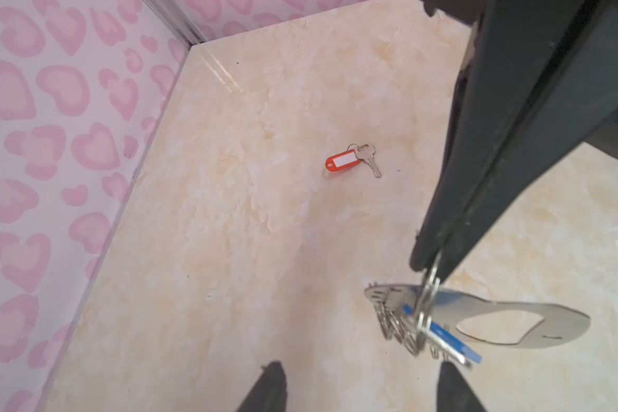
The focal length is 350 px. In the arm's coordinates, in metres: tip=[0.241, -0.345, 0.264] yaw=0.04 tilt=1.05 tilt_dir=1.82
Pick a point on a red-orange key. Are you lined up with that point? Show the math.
Red-orange key: at (347, 162)
Where the gripper would land if lowered straight down: (456, 400)
Offset right in the picture: about -0.095 m
Offset up in the picture: about 0.243 m
Picture right, in the arm's axes = (cos(yaw), sin(yaw)) = (cos(0.04), sin(0.04)) = (0.999, 0.040)
Picture up, in the arm's axes = (-sin(yaw), cos(yaw)) = (-0.040, 0.999)
Move = offset right * picture right + offset up * picture up = -0.095 * (0.999, 0.040) + 0.243 * (-0.040, 0.999) = (-0.105, 0.239) m
New position = tip + move = (0.241, -0.345) + (-0.105, 0.239) = (0.136, -0.106) m
Length of the move = sqrt((-0.105)^2 + 0.239^2) = 0.261 m
Lined up (within 0.02 m)? 0.261 >= 0.02, so no
